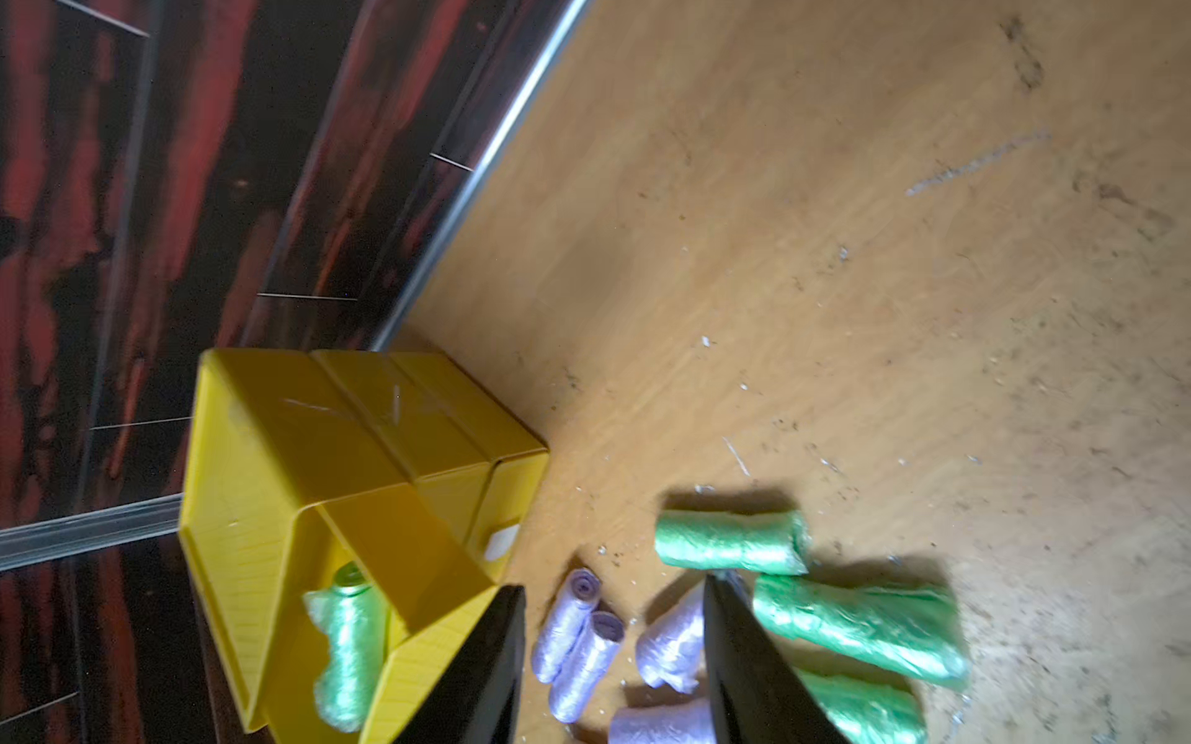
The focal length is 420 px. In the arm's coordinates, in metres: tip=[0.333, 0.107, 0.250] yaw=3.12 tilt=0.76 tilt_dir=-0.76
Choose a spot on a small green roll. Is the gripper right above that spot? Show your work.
Small green roll: at (763, 544)
Going straight down, the gripper lands at: (804, 452)
Gap right in the image ≈ -0.020 m
Gap up in the image ≈ -0.055 m
Image right, in the arm's axes = (cos(yaw), sin(yaw)) = (cos(3.12), sin(3.12)) = (-1.000, 0.022)
Image up, in the arm's axes = (-sin(yaw), cos(yaw)) = (-0.022, -1.000)
Move = gap right × image right + gap up × image up = -0.020 × (-1.000, 0.022) + (-0.055) × (-0.022, -1.000) = (0.021, 0.055) m
Goal = tip + move = (0.333, 0.107) + (0.021, 0.055) = (0.354, 0.162) m
Distance to move = √(0.021² + 0.055²) = 0.059 m
Lined up (within 0.02 m)? 0.059 ≥ 0.02, so no
